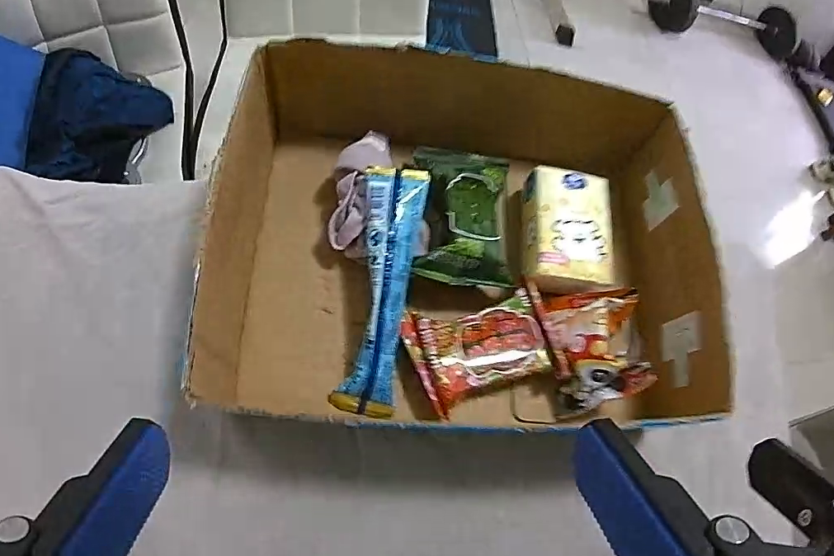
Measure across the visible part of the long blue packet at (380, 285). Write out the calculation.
Actual span ≈ 16.6 cm
Edge pixels: (365, 416), (395, 170)
Apparent span = √((395 − 365)² + (416 − 170)²) = 248 px
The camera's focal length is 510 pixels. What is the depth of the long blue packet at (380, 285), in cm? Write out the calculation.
Depth = focal length × actual span / apparent span = 510 × 16.6 / 248 = 34.1 cm
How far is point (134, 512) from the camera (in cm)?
9.0
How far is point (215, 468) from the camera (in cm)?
31.0
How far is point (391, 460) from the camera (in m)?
0.323
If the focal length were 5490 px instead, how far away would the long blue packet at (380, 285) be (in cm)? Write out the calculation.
Depth = focal length × actual span / apparent span = 5490 × 16.6 / 248 = 367.5 cm
